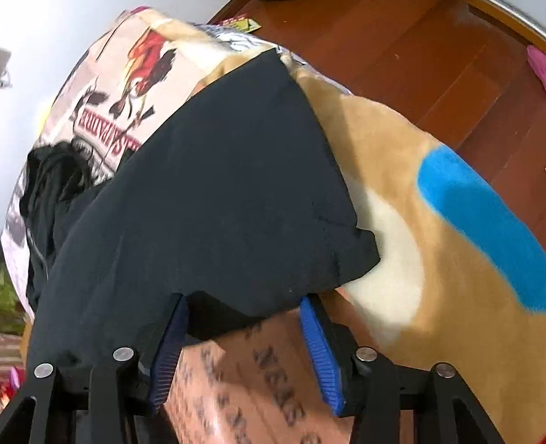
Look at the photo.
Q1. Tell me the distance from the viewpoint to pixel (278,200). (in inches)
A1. Pixel (278,200) sits about 5.0 inches away.

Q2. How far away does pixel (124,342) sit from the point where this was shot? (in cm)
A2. It's 11.6 centimetres away.

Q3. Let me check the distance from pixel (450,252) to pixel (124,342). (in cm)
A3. 16.0 centimetres

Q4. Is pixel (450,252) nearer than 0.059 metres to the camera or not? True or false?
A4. False

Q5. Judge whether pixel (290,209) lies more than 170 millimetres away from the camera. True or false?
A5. False

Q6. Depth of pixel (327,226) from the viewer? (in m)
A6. Its depth is about 0.119 metres.

